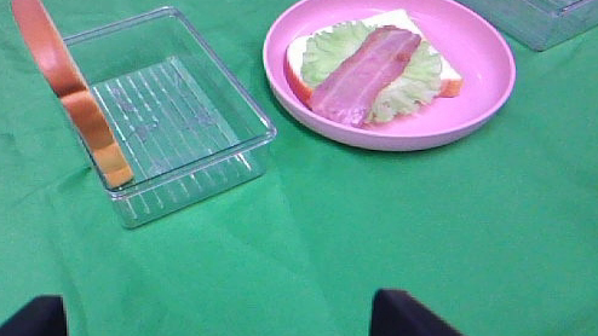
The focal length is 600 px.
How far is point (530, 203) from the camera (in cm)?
44.5
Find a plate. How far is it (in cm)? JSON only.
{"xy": [466, 40], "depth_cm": 54.9}
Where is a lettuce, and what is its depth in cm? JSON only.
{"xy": [418, 86], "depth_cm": 49.4}
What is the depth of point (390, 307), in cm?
10.8
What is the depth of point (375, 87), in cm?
48.5
